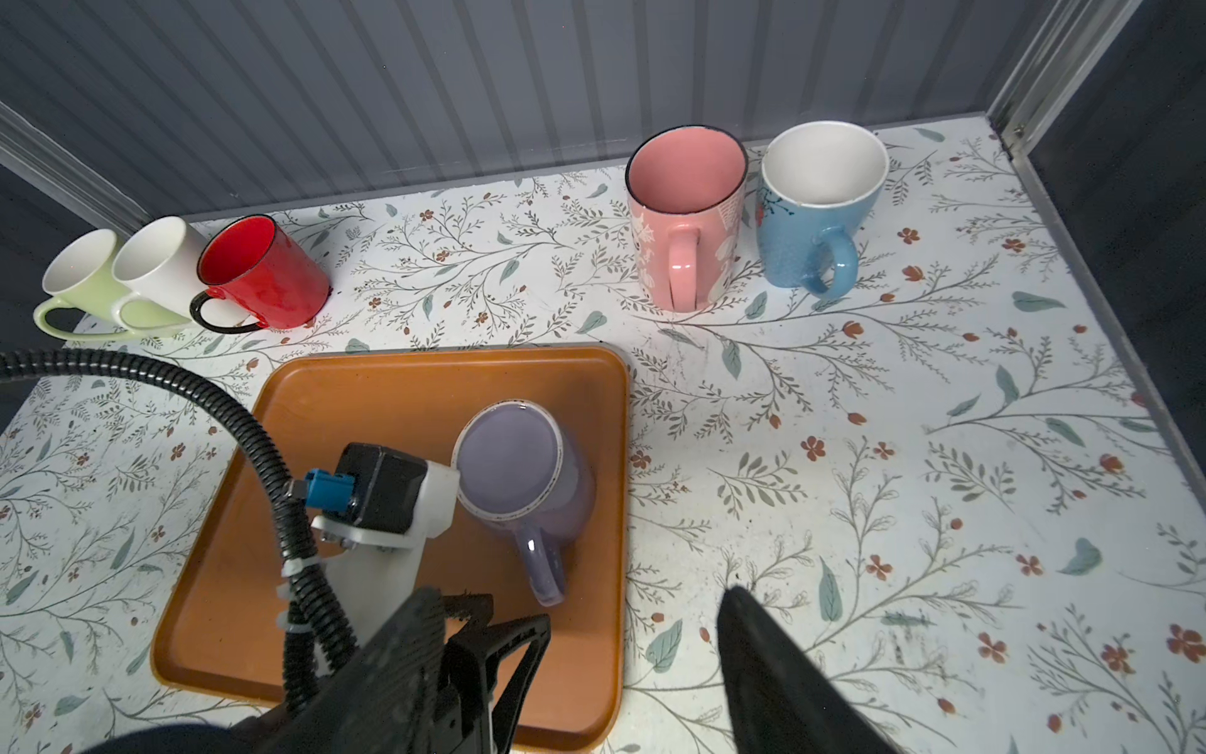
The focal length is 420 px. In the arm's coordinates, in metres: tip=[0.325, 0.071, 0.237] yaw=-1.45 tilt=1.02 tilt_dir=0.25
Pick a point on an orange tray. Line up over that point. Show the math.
Orange tray: at (404, 401)
Where the gripper would land: (643, 626)
Error right in the image ~ -0.212 m
Error up in the image ~ 0.178 m
Image right, in the arm's axes = (cos(yaw), sin(yaw)) = (cos(-1.45), sin(-1.45)) = (0.121, -0.993)
Image up, in the arm's axes = (-sin(yaw), cos(yaw)) = (0.993, 0.121)
Move = error right * image right + error up * image up = -0.212 * (0.121, -0.993) + 0.178 * (0.993, 0.121) = (0.151, 0.232) m
Target = tip + move = (0.325, 0.071) + (0.151, 0.232) = (0.476, 0.303) m
Distance to move = sqrt(0.151**2 + 0.232**2) = 0.277 m
Lined up to begin with (within 0.02 m)? 0.277 >= 0.02, so no
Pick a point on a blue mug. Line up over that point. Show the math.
Blue mug: at (826, 158)
Where the gripper would land: (643, 626)
Error right in the image ~ 0.174 m
Error up in the image ~ 0.293 m
Image right, in the arm's axes = (cos(yaw), sin(yaw)) = (cos(-1.45), sin(-1.45)) = (0.121, -0.993)
Image up, in the arm's axes = (-sin(yaw), cos(yaw)) = (0.993, 0.121)
Move = error right * image right + error up * image up = 0.174 * (0.121, -0.993) + 0.293 * (0.993, 0.121) = (0.312, -0.137) m
Target = tip + move = (0.325, 0.071) + (0.312, -0.137) = (0.637, -0.066) m
Distance to move = sqrt(0.312**2 + (-0.137)**2) = 0.341 m
Lined up to begin with (within 0.02 m)? 0.341 >= 0.02, so no
